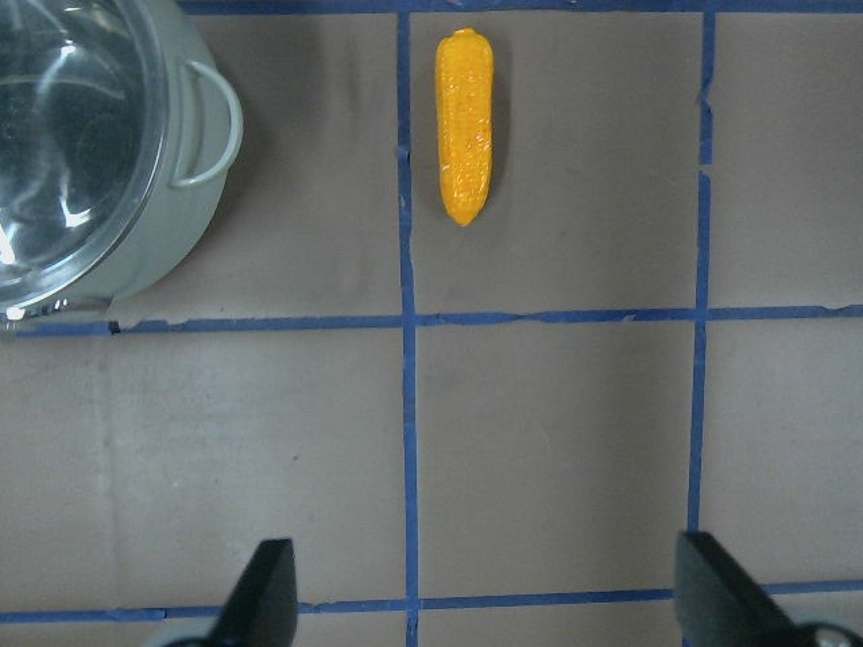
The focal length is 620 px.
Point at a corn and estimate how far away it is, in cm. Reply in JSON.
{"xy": [465, 61], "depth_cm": 43.9}
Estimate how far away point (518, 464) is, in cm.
51.1
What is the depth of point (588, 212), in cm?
49.1
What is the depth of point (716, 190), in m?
0.493
